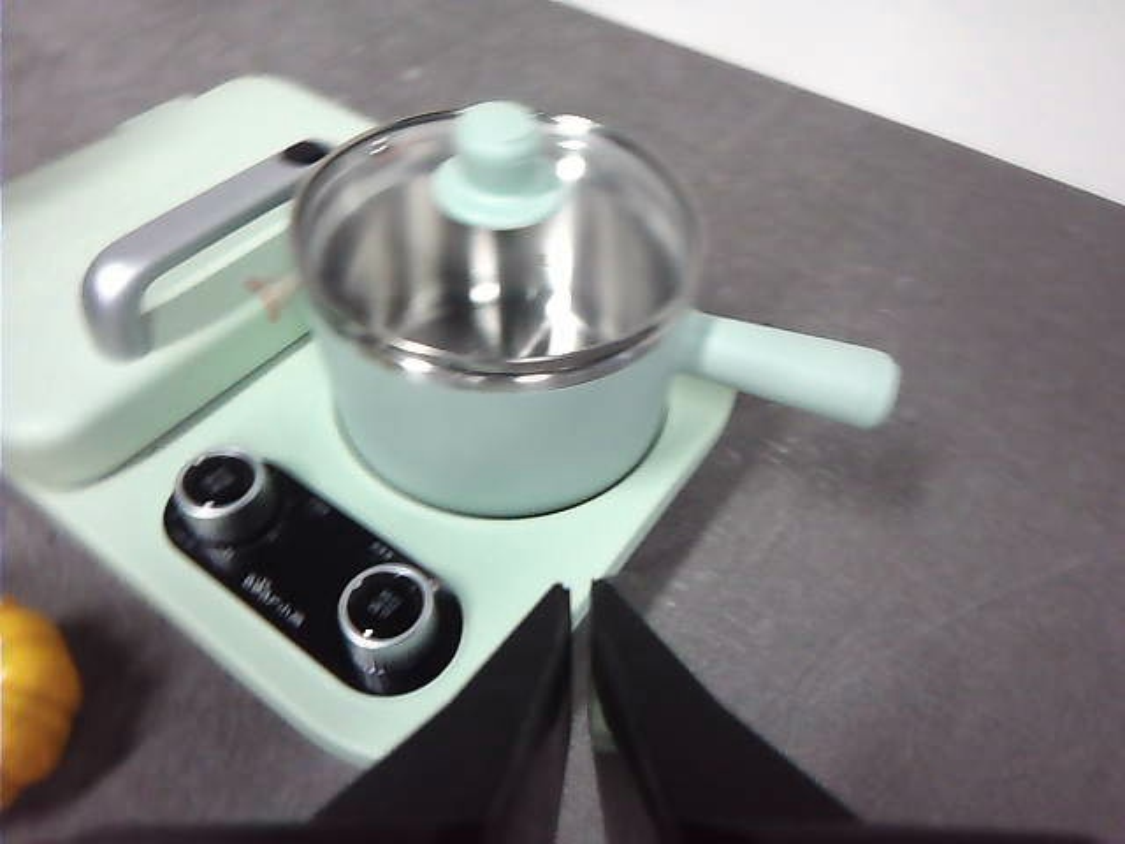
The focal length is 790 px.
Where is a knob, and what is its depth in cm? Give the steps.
Position in the image: (224, 496)
Edges: (199, 455), (254, 537)
Span in the image = √((254 - 199)² + (537 - 455)²) = 99 px
Physical span ≈ 3.9 cm
Distance = focal length × physical span / span in the image = 790 × 3.9 / 99 = 31.1 cm
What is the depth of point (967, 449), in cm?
43.8
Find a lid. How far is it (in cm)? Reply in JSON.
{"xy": [486, 271], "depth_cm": 34.6}
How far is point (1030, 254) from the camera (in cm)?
55.5
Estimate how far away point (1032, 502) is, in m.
0.417
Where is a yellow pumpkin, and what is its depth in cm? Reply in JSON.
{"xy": [41, 686], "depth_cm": 28.6}
